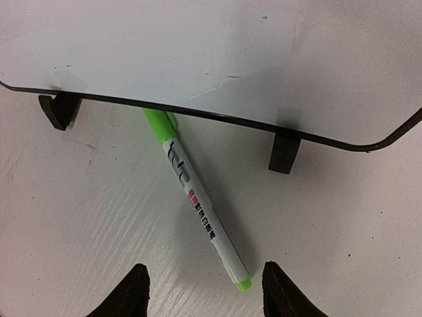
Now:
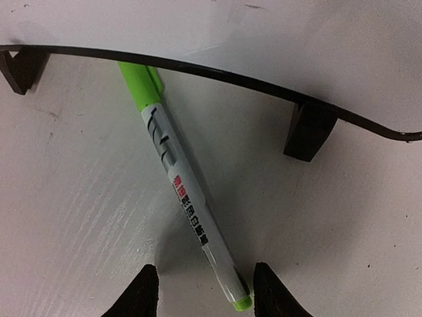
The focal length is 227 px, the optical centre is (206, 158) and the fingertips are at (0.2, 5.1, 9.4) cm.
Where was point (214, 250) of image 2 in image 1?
[220, 242]
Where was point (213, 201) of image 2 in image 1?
[218, 206]
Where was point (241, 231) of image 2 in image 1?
[240, 228]
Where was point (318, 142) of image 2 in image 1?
[291, 159]
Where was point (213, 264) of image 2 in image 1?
[220, 253]
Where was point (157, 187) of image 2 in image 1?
[176, 198]
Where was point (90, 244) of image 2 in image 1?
[124, 245]
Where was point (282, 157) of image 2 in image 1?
[267, 171]
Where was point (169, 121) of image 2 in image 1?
[183, 151]
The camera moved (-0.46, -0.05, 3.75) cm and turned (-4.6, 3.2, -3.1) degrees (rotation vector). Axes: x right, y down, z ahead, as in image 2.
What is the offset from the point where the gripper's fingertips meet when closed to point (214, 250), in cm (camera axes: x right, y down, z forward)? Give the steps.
Same point in image 1: (220, 242)
Lens distortion: small
Without the rotation = (220, 242) rotated by (4.6, -3.2, 3.1) degrees = (203, 222)
Parallax in y = 222 - 250 = -28 px
Pixels from centre = 222 - 158 = 64 px
Depth = (focal length * move down - pixels from centre * move ahead) / parallax = (227 * (-0.05) - 64 * 3.75) / (-28) = (-11.35 - 240) / (-28) = -251.35 / (-28) = 9.0 cm
Right of the camera ~ 0.3 cm
Down from the camera ~ 3.8 cm
Offset = (right, down, depth) - fingertips = (0.3, 3.8, 9.0) - (0.2, 5.1, 9.4) = (0.1, -1.3, -0.4) cm
Between the fingers? maybe
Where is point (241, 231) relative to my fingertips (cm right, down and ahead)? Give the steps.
Same point in image 1: (240, 228)
Lens distortion: small
Without the rotation = (240, 228) rotated by (4.6, -3.2, 3.1) degrees = (223, 209)
Parallax in y = 209 - 231 = -22 px
Pixels from centre = 209 - 158 = 51 px
Depth = (focal length * move down - pixels from centre * move ahead) / parallax = (227 * (-0.05) - 51 * 3.75) / (-22) = (-11.35 - 191.25) / (-22) = -202.6 / (-22) = 9.2 cm
Right of the camera ~ 1.5 cm
Down from the camera ~ 3.1 cm
Offset = (right, down, depth) - fingertips = (1.5, 3.1, 9.2) - (0.2, 5.1, 9.4) = (1.3, -2.0, -0.2) cm
Between the fingers? no
